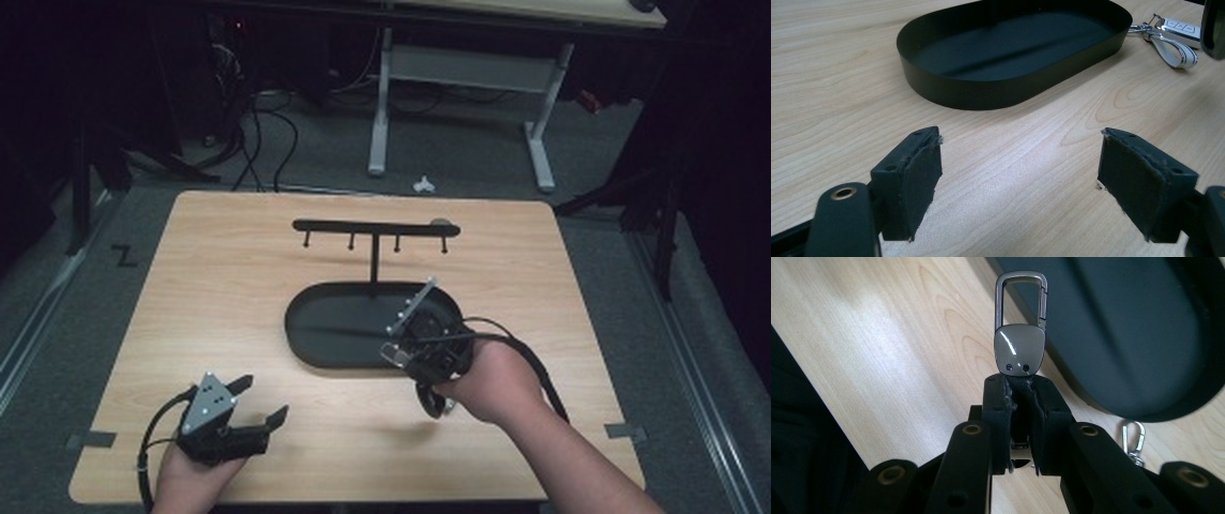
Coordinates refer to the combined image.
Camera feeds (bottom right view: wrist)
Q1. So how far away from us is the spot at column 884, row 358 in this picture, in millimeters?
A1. 210 millimeters from the camera.

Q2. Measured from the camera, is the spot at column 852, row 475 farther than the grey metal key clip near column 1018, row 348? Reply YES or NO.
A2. YES

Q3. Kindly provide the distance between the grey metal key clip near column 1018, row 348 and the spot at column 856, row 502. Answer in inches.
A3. That's roughly 3.1 inches.

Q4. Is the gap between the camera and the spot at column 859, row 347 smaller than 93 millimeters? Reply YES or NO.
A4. NO

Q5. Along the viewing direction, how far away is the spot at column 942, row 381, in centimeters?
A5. Somewhere near 21.3 centimeters.

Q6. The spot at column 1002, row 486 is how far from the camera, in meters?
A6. That's 0.216 meters.

